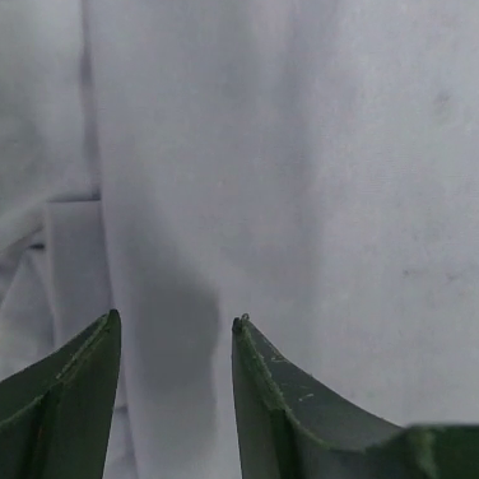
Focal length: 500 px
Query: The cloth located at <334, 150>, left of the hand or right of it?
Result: Right, judging by the image.
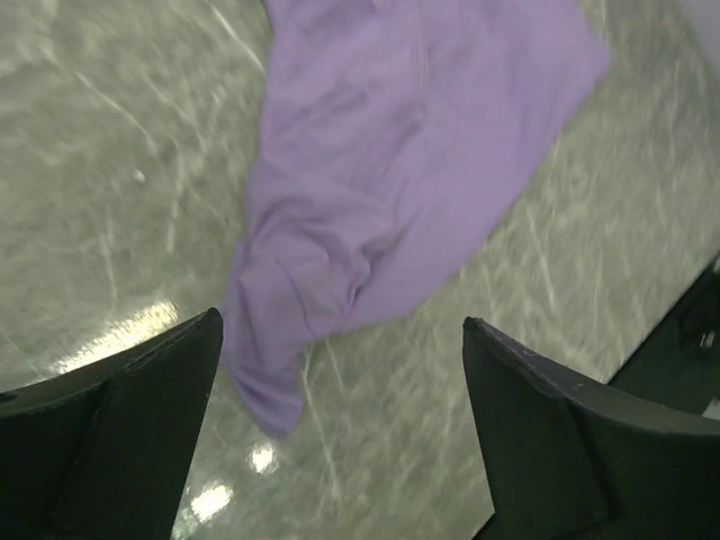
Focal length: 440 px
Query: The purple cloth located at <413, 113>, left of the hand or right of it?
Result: Right, judging by the image.
